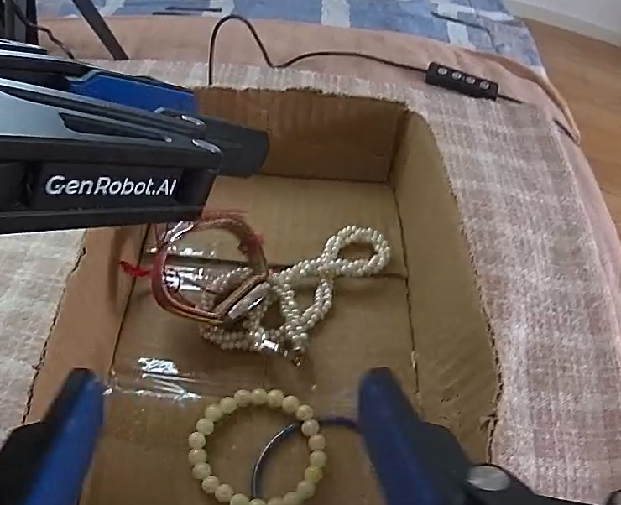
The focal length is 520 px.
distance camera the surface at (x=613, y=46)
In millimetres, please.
1472 mm.
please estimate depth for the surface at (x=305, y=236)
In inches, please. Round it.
12 in.
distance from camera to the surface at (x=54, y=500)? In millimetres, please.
76 mm.
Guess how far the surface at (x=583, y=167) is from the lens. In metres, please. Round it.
0.42 m.
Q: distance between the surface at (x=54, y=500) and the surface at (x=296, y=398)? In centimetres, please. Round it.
17 cm.
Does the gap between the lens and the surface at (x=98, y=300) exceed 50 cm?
Nope.
